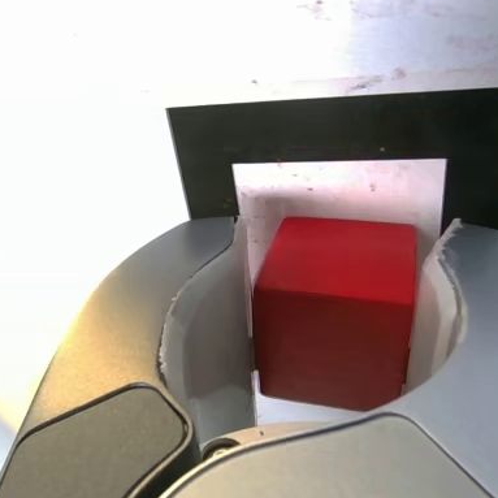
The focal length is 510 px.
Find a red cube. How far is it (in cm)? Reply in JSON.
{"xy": [336, 284], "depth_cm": 12.5}
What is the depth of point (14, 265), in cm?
20.9
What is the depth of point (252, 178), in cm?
15.7
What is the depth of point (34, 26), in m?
0.148
